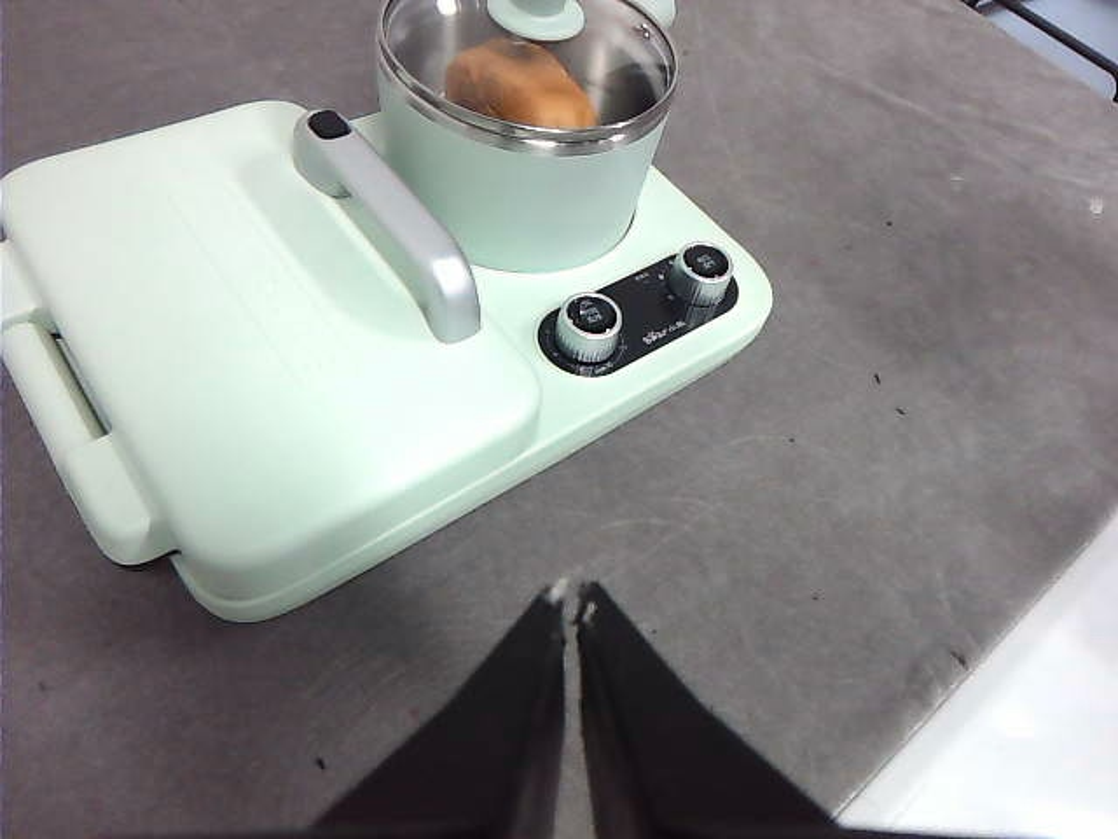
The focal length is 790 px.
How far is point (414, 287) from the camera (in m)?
0.37
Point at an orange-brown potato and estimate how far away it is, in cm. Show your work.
Position in the image: (507, 79)
Edge pixels: (449, 67), (586, 95)
Size in pixels = sqrt((586 - 449)**2 + (95 - 67)**2) = 140 px
Real size ~ 7.5 cm
Depth = focal length * real size / size in pixels = 790 * 7.5 / 140 = 42.3 cm
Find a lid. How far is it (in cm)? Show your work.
Position in the image: (572, 77)
Edge pixels: (388, 76), (675, 76)
Size in pixels = 675 - 388 = 287 px
Real size ~ 14.8 cm
Depth = focal length * real size / size in pixels = 790 * 14.8 / 287 = 40.7 cm
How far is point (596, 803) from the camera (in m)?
0.12
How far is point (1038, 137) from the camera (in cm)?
72.8
